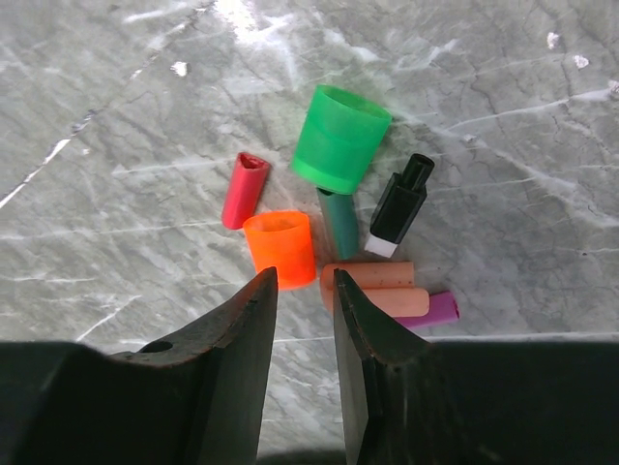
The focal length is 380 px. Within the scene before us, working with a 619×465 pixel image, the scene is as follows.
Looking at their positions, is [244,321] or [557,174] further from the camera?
[557,174]

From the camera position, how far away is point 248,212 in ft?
0.51

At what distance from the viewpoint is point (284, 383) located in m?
0.23

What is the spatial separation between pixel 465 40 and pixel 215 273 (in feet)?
0.47

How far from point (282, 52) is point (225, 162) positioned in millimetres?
48

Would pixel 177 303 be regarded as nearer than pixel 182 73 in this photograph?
No

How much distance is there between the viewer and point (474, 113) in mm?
127

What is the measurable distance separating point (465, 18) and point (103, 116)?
0.448 feet

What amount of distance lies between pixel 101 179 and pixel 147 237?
0.03 m

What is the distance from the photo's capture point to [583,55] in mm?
112

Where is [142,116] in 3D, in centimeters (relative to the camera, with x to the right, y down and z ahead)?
(-6.8, -4.5, 14.8)

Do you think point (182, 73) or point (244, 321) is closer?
point (244, 321)

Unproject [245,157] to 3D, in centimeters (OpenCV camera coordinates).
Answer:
(-2.8, -2.8, 14.7)

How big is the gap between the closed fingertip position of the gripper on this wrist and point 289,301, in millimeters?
44

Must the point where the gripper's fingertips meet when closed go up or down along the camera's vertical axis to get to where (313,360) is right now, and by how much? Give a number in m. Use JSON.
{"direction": "down", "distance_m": 0.053}

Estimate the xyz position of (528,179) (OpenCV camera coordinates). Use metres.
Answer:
(0.076, -0.018, 0.135)

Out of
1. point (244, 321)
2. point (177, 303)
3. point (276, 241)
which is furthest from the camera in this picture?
point (177, 303)

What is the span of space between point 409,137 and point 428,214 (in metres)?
0.03

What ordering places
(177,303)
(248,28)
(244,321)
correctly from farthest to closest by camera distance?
(177,303) > (248,28) > (244,321)

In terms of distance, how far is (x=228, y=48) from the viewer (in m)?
0.13

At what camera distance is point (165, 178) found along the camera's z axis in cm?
16.2

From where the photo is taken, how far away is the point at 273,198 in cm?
15.8

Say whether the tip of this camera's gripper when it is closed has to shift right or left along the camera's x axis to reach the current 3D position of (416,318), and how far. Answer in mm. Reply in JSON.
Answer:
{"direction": "right", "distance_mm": 48}

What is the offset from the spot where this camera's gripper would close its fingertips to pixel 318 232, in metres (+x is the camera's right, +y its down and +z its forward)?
(0.006, -0.017, 0.014)

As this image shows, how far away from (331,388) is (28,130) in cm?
19.8

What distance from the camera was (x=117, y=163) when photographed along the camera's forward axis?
162mm

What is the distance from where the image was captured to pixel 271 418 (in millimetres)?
249
